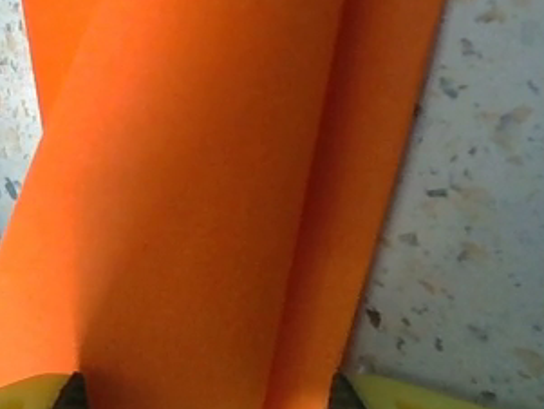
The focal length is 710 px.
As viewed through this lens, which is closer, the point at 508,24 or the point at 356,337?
the point at 508,24

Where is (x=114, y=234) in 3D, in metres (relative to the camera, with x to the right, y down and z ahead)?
(-0.018, 0.003, 0.082)

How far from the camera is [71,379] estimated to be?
87mm

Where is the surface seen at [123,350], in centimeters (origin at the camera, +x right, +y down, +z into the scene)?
(-1.9, 1.8, 8.8)

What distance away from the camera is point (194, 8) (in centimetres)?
7.1

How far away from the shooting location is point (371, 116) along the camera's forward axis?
0.259 feet

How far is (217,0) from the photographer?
0.070 m

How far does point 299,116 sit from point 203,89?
11 millimetres

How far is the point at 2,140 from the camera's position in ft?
0.456

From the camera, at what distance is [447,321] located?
0.088 meters

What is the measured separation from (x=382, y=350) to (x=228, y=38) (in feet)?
0.151

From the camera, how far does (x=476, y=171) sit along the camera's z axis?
0.269 ft

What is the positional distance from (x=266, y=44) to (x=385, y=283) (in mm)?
36

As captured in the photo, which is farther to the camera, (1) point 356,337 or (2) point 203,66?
(1) point 356,337

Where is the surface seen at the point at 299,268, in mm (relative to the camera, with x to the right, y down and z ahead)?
(3, 7, 86)

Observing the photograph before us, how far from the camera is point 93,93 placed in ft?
0.259

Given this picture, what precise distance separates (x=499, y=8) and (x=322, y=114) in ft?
0.072

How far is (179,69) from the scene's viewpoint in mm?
73

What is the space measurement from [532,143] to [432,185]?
1.2 cm
